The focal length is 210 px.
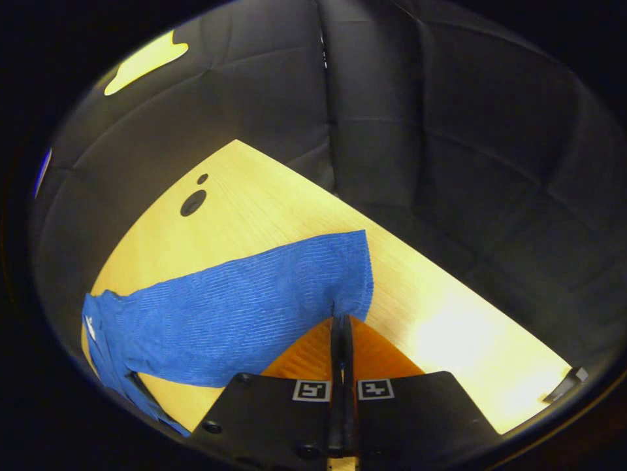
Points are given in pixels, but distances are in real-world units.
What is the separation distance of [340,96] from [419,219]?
0.519 meters

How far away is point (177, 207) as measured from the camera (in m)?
0.330

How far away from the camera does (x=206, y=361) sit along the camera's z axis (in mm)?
151

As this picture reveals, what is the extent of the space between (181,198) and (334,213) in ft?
1.010

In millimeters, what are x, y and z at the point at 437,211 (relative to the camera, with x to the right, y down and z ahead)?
(368, -85, 547)

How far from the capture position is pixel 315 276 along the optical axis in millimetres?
176

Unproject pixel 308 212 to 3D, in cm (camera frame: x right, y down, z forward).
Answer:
(-0.6, -2.9, 23.5)

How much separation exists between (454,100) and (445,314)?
1.532 ft

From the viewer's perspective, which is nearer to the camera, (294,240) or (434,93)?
(294,240)

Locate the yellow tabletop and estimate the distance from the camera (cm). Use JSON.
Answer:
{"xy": [285, 196], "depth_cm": 26.2}

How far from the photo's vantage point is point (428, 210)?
0.581 m

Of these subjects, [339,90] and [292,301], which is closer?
[292,301]

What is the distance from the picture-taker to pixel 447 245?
24.15 inches

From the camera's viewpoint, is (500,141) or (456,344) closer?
(456,344)

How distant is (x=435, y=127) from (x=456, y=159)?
0.101 m

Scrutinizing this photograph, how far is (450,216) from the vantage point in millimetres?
521

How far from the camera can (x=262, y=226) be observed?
24.2 cm

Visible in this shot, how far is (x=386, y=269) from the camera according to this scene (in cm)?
17.4
